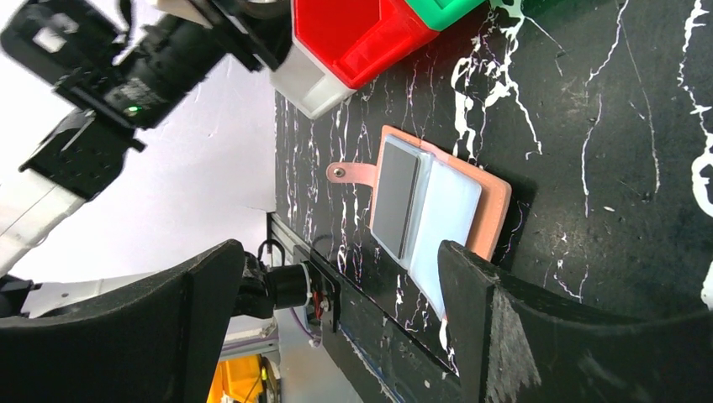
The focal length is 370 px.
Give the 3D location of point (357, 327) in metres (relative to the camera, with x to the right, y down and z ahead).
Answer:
(0.001, 0.140, 0.417)

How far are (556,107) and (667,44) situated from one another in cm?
4.8

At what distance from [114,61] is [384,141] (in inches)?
9.29

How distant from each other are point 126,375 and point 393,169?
246 millimetres

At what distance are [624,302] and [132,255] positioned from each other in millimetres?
803

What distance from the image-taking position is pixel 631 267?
0.149 metres

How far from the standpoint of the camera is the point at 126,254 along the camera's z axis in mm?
717

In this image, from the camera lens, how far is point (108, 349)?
6.7cm

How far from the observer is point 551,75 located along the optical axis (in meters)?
0.178

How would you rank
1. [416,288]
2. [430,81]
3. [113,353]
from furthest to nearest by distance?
[416,288]
[430,81]
[113,353]

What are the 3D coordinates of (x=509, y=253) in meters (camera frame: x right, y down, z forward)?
(0.086, 0.027, 0.207)

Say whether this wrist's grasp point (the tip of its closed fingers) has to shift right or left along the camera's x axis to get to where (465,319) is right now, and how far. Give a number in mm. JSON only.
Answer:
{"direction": "right", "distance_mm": 41}

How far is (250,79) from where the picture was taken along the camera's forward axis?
29.09 inches

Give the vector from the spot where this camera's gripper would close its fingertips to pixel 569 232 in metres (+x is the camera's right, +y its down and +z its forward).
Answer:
(0.109, -0.004, 0.023)

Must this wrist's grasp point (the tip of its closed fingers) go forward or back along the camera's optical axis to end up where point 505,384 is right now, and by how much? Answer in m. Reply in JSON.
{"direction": "back", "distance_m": 0.066}

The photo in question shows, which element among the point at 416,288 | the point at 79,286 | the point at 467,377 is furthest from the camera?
the point at 79,286

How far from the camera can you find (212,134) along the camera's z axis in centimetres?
73.3

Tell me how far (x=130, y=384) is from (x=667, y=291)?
0.177 m

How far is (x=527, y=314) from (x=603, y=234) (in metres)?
0.113

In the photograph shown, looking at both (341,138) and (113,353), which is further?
(341,138)

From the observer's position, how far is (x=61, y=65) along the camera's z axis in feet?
0.945

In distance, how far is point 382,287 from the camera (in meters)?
0.348

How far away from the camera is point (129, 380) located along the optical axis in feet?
0.242

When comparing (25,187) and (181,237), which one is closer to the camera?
(25,187)

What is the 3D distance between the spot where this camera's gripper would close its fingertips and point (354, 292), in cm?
28.7

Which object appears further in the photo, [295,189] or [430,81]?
[295,189]

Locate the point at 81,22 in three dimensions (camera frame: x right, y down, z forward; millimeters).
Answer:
(-211, -140, 276)
